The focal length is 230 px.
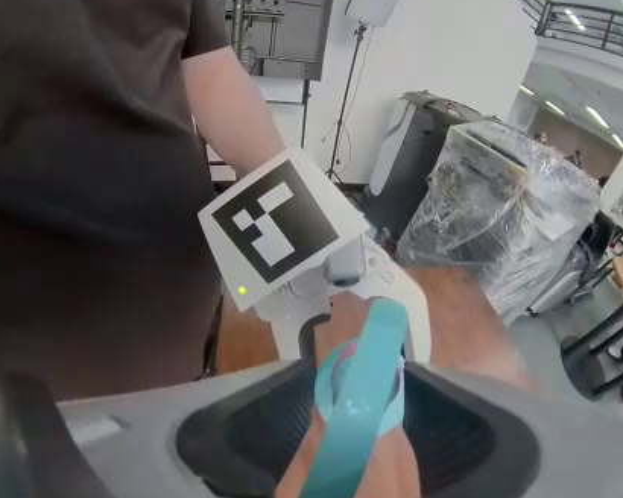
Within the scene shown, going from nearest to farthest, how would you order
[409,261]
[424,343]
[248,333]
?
[424,343]
[248,333]
[409,261]

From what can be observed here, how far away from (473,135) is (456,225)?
343mm

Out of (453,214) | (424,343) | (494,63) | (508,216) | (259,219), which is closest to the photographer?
(259,219)

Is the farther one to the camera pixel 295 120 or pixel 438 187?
pixel 295 120

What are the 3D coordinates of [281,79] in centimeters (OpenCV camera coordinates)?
(-22.9, -107.3, 129.0)

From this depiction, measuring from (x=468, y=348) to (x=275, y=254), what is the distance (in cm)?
44.8

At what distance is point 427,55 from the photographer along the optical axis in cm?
126.9

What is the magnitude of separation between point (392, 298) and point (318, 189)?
100 millimetres

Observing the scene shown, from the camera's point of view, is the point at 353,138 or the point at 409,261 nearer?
the point at 409,261

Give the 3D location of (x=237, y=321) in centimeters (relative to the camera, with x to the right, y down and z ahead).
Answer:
(-13.4, 12.8, 40.6)

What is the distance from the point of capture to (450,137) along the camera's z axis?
69.6 centimetres

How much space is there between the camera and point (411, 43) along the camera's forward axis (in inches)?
47.63

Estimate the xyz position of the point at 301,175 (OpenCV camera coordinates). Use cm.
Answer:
(-0.6, -3.7, 11.5)

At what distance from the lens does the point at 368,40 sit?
120.1 cm

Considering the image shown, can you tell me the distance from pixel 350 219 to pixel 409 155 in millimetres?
1448

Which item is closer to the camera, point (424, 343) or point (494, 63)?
point (424, 343)

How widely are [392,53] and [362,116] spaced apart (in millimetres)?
519

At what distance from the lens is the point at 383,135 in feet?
5.622

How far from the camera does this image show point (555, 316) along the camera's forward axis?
1146 mm

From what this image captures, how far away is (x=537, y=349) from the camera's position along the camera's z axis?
98.9 centimetres

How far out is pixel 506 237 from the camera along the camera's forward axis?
565 millimetres

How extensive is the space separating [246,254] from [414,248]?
3.364 ft

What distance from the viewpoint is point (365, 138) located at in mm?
1720
